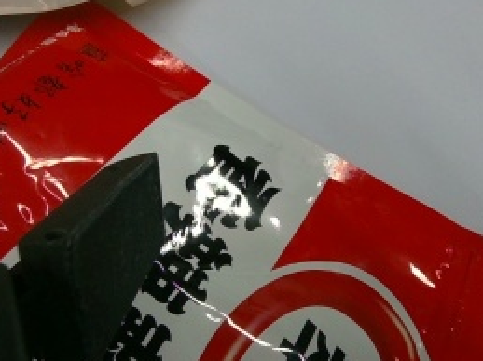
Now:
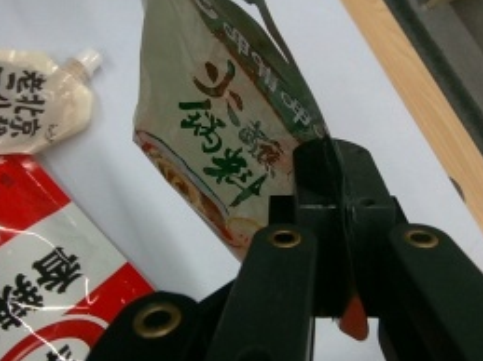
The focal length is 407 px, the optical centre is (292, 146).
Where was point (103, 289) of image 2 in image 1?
[323, 212]
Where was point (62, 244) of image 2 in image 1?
[224, 143]
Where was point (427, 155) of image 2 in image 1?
out of view
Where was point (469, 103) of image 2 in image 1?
out of view
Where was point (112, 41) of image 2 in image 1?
out of view
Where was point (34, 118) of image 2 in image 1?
out of view
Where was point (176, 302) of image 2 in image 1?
on the gripper
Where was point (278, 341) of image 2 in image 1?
on the gripper
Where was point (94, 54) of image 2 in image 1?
out of view
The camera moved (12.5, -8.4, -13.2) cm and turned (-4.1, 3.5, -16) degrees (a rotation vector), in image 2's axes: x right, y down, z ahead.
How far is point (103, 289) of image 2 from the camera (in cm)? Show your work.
Same point in image 1: (323, 212)
Lens distortion: small
Without the rotation = (323, 212) rotated by (4.1, -3.5, 16) degrees = (283, 185)
Parallax in x = 283 - 103 = 180 px
Pixels from centre = 283 - 292 = -9 px
Depth = (focal length * move right - pixels from centre * move ahead) / parallax = (407 * 12.5 - (-9) * (-13.2)) / 180 = (5087.5 - 118.8) / 180 = 4968.7 / 180 = 27.6 cm
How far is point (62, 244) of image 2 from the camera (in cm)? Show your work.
Same point in image 1: (224, 143)
Lens distortion: small
Without the rotation = (224, 143) rotated by (4.1, -3.5, 16) degrees = (206, 92)
Parallax in y = 92 - 244 = -152 px
Pixels from centre = 92 - 146 = -54 px
Depth = (focal length * move down - pixels from centre * move ahead) / parallax = (407 * (-8.4) - (-54) * (-13.2)) / (-152) = (-3418.8 - 712.8) / (-152) = -4131.6 / (-152) = 27.2 cm
